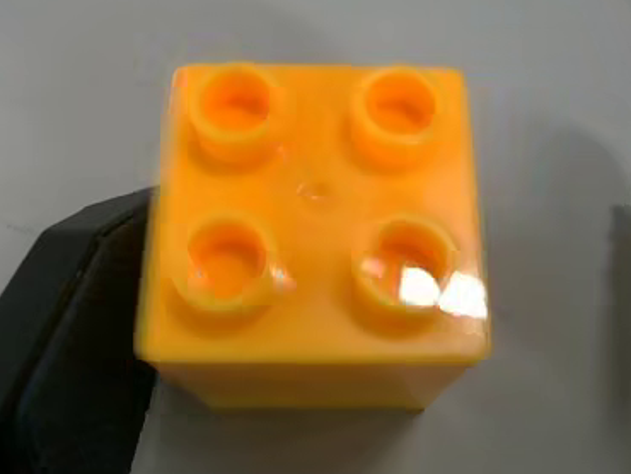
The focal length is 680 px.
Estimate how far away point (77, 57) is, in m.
0.118
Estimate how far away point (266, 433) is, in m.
0.090
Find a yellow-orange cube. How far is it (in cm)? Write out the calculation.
Location: (316, 220)
Edges: (150, 235), (479, 238)
Span in the image = sqrt((479 - 150)^2 + (238 - 235)^2) = 329 px
Actual span ≈ 3.6 cm
Depth = focal length * actual span / span in the image = 680 * 3.6 / 329 = 7.4 cm
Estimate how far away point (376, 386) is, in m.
0.079
